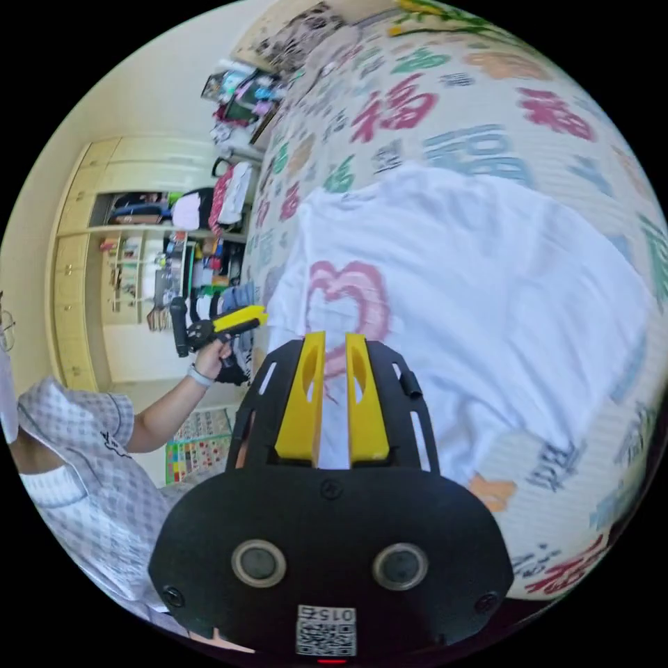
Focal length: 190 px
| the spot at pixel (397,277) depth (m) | 0.237 |
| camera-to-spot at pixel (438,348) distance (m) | 0.201 |
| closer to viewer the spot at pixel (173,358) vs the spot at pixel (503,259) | spot at pixel (503,259) |
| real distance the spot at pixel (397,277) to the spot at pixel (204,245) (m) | 2.500 |
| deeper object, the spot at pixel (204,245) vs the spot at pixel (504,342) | spot at pixel (204,245) |
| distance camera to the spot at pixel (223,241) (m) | 1.909 |
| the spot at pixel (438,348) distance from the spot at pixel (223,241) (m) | 2.519 |
